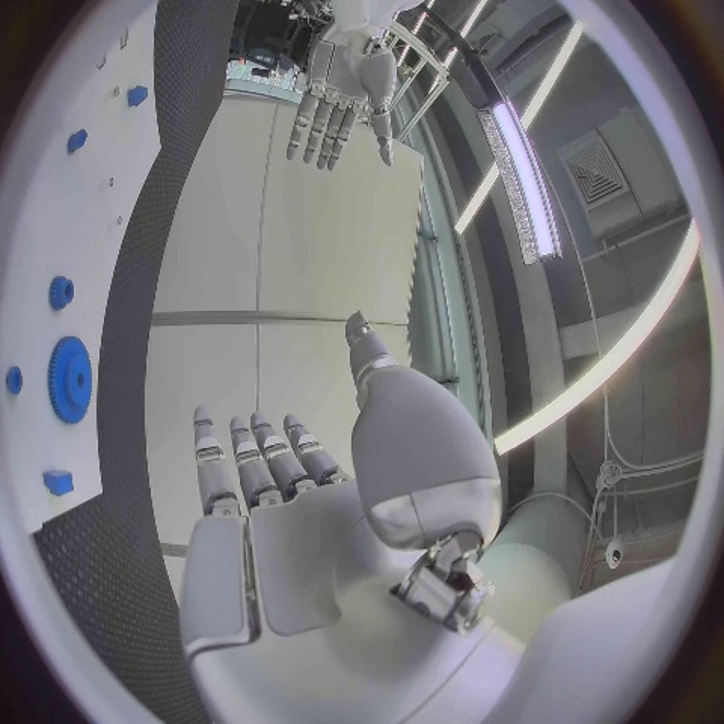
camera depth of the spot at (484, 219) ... 5.8 feet
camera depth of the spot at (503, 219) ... 5.3 feet
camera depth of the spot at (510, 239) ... 5.2 feet
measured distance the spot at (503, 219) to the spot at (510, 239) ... 0.7 feet
